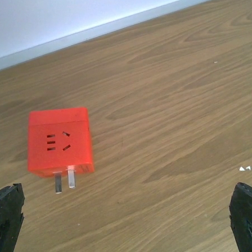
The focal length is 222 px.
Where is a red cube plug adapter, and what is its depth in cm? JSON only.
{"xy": [60, 142], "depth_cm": 20.9}
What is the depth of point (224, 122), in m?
0.30
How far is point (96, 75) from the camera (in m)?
0.31
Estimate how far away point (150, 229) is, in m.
0.24
